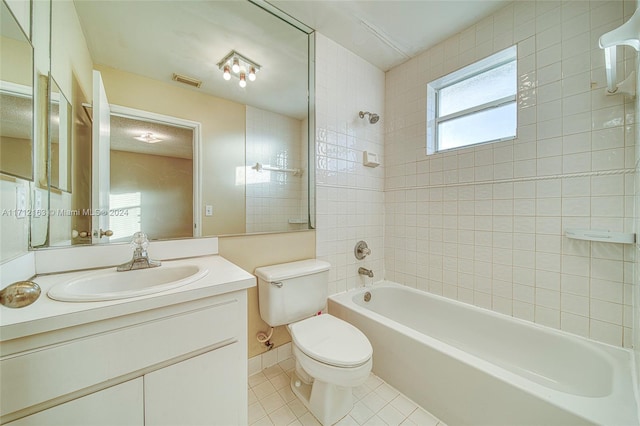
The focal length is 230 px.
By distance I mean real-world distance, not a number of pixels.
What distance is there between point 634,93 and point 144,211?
97.6 inches

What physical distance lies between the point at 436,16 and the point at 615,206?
5.18 ft

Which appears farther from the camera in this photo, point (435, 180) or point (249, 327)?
point (435, 180)

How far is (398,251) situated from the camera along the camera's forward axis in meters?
2.18

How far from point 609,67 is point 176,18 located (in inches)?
85.7

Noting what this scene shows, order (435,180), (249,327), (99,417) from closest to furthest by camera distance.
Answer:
(99,417)
(249,327)
(435,180)

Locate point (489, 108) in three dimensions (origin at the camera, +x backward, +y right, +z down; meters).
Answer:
(-1.73, 1.28, -0.79)

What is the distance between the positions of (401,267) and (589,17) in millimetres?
1954

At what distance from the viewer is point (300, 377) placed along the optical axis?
141 cm

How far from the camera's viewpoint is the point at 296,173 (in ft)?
5.90

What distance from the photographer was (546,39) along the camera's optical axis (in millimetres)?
1399

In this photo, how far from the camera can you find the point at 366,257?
6.95 feet

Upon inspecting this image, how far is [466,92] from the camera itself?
190 cm

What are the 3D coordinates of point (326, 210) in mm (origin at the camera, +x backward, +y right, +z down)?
(-1850, 52, -20)

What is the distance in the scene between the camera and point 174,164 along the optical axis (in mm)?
1261

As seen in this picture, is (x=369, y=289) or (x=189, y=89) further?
(x=369, y=289)

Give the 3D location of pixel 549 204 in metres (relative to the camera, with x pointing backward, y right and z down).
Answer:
(-1.39, 1.39, -0.05)

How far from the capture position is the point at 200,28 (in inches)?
53.2

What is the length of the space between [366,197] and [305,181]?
646mm

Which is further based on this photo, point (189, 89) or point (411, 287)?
point (411, 287)

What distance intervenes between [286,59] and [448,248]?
76.3 inches

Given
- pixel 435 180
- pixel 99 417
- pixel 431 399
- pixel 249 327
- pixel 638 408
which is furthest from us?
pixel 435 180

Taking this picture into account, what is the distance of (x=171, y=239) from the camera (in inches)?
47.8
